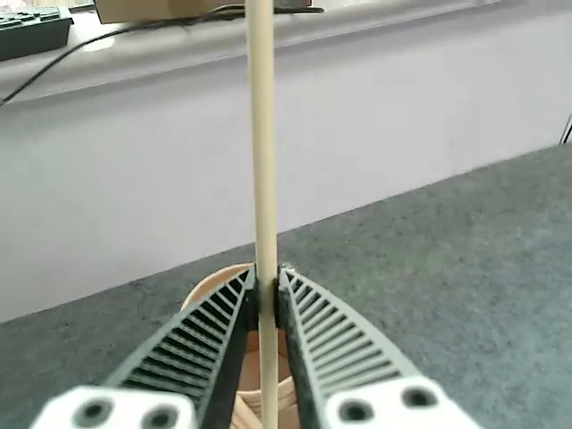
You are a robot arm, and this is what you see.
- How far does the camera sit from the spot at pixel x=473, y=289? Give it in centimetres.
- ~42.0 centimetres
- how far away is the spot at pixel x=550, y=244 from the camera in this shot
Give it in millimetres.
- ~458 millimetres
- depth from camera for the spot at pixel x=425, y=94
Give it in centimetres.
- ~47.8 centimetres
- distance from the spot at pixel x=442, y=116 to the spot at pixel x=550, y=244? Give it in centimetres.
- ~19.3 centimetres
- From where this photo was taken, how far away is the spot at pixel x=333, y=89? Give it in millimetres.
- ~430 millimetres
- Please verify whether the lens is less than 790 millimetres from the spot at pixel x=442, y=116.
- yes
